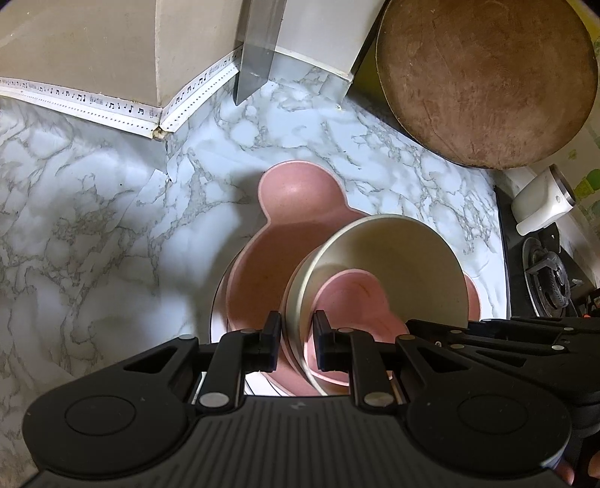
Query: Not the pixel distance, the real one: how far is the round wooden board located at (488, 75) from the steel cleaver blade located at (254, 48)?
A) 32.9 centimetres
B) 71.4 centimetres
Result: A
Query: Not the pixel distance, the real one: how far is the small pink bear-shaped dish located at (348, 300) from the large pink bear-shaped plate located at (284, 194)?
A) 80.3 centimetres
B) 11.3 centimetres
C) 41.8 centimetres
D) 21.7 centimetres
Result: B
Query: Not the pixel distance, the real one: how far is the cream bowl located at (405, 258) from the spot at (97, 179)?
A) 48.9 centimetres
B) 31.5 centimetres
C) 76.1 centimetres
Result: B
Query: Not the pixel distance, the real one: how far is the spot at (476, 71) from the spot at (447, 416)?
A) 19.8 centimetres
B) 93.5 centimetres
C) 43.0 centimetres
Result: C
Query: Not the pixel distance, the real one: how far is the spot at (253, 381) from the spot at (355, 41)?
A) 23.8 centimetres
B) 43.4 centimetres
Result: B
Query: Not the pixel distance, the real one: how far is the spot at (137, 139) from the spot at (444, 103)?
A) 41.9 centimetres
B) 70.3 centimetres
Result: A
